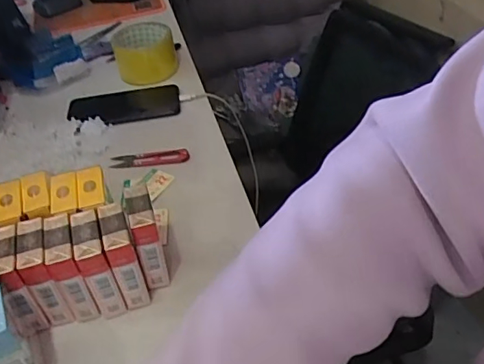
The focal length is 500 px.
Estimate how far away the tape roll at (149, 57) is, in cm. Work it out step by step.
Edges: (137, 23), (152, 84)
True size parallel to the image plane ≈ 9.3 cm
Apparent size = √((152 - 137)² + (84 - 23)²) = 63 px
Distance from the camera = focal length × true size / apparent size = 500 × 9.3 / 63 = 73.8 cm
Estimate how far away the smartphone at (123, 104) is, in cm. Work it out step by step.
Edges: (67, 117), (179, 99)
True size parallel to the image plane ≈ 16.0 cm
Apparent size = √((179 - 67)² + (117 - 99)²) = 113 px
Distance from the camera = focal length × true size / apparent size = 500 × 16.0 / 113 = 70.8 cm
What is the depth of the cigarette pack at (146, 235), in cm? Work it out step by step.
Edges: (133, 182), (160, 288)
True size parallel to the image plane ≈ 10.0 cm
Apparent size = √((160 - 133)² + (288 - 182)²) = 109 px
Distance from the camera = focal length × true size / apparent size = 500 × 10.0 / 109 = 45.9 cm
